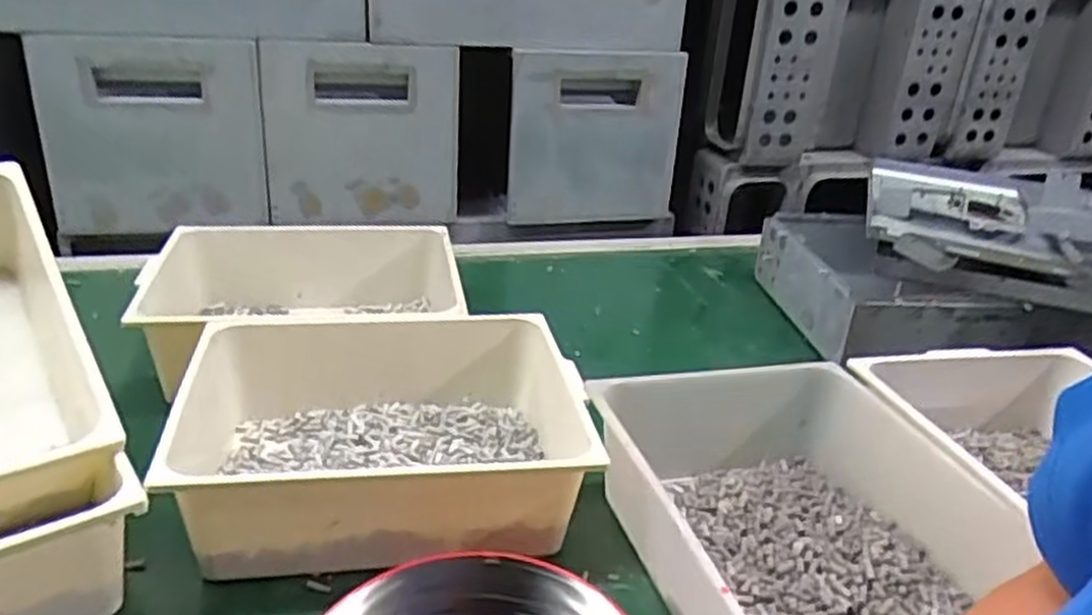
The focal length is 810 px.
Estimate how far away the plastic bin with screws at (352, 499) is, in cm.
76.9
